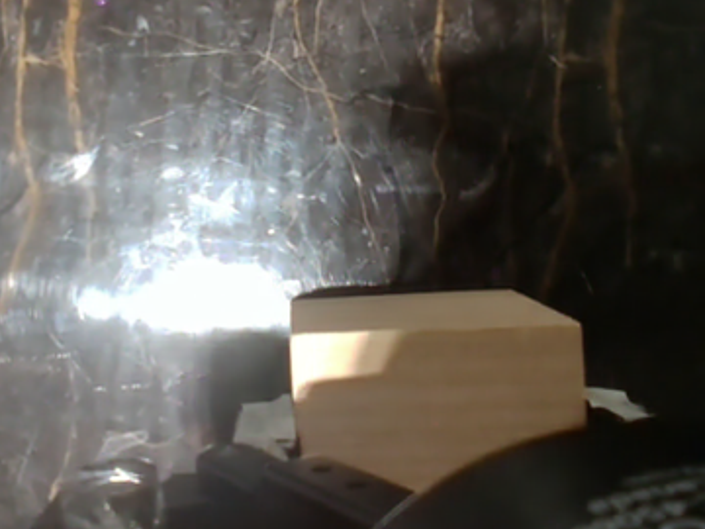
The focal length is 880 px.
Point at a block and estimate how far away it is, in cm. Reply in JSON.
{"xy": [439, 375], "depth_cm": 18.5}
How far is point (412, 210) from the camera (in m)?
0.24
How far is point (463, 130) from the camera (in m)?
0.24
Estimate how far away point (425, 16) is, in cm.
24.1
